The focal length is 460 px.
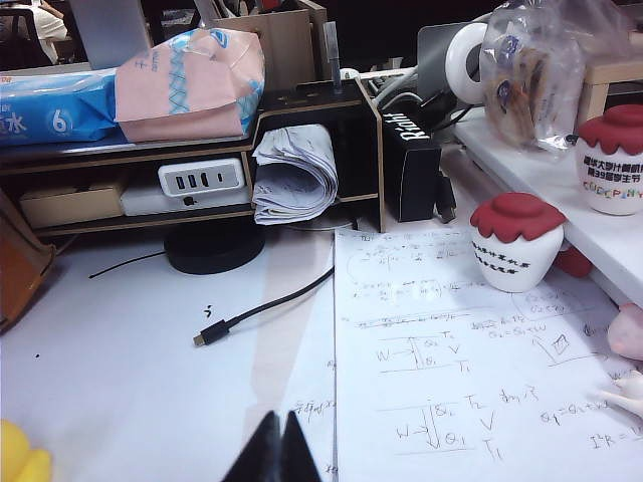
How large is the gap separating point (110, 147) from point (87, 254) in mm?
141

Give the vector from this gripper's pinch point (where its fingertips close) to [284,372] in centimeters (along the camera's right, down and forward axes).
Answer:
(-2.1, 5.6, 22.5)

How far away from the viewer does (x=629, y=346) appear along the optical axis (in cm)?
29.8

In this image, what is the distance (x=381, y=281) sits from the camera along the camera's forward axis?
0.40 m

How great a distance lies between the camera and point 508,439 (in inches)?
10.27

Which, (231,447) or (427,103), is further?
(427,103)

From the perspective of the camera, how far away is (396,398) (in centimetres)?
29.2

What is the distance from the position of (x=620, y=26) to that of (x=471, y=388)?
1.137ft

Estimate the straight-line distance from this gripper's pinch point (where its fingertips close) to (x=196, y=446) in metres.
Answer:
0.21

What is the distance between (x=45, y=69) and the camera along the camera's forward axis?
0.63 metres

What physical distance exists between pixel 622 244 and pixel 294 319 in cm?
24.5

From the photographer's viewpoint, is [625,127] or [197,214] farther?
[197,214]

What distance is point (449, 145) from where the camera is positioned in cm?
68.7

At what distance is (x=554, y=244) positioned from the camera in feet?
1.13

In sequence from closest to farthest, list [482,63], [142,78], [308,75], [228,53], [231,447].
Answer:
[231,447] < [142,78] < [228,53] < [482,63] < [308,75]

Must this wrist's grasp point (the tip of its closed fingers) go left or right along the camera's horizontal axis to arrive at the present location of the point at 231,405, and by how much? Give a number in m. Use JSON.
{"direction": "left", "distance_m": 0.053}

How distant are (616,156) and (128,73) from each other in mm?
399

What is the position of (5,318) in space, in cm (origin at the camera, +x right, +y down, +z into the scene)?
(-26.6, 6.6, 37.8)

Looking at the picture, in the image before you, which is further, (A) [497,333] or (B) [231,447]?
(A) [497,333]

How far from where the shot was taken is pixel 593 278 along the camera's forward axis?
1.231 feet

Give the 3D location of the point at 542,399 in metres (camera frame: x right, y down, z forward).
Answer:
(0.132, 0.098, 0.283)

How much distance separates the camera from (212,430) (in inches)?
11.13

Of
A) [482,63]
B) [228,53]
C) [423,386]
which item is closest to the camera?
[423,386]

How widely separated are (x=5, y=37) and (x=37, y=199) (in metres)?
2.86

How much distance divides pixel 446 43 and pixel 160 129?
414mm

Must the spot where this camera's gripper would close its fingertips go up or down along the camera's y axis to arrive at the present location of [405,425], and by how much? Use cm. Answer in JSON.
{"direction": "down", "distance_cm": 7.4}

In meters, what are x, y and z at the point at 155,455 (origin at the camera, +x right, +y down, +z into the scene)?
(-0.101, 0.127, 0.271)
